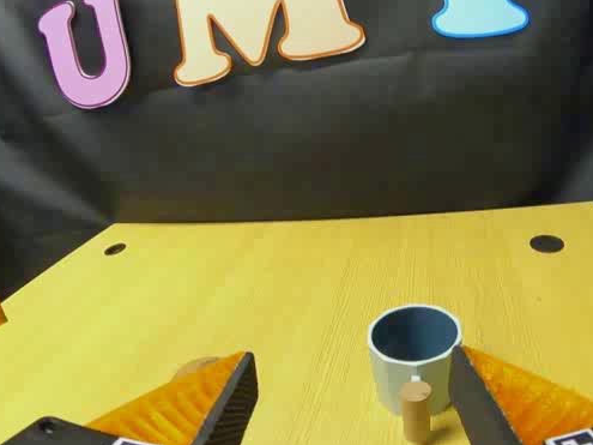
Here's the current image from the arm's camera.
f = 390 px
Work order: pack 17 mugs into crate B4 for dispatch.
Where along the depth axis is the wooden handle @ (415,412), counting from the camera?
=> approx. 23 cm
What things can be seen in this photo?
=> A mug with a wooden handle, a round tan object partly hidden by a gripper finger, a yellow wooden table, a black backdrop with colourful letters, and orange and black gripper fingers.
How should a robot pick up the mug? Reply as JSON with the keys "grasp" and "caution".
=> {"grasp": "close the fingers gently around the handle or the sides of the body", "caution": "keep it upright and avoid knocking it over"}
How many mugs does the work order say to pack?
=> 17 mugs
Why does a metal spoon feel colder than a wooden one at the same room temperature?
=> Metal conducts heat away from your hand faster than wood does.
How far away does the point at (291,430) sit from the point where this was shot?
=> approx. 32 cm
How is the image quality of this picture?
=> The scene is brightly lit but the image is a little soft, with limited fine detail.
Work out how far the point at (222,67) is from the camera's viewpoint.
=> approx. 67 cm
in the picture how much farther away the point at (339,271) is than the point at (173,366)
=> approx. 14 cm
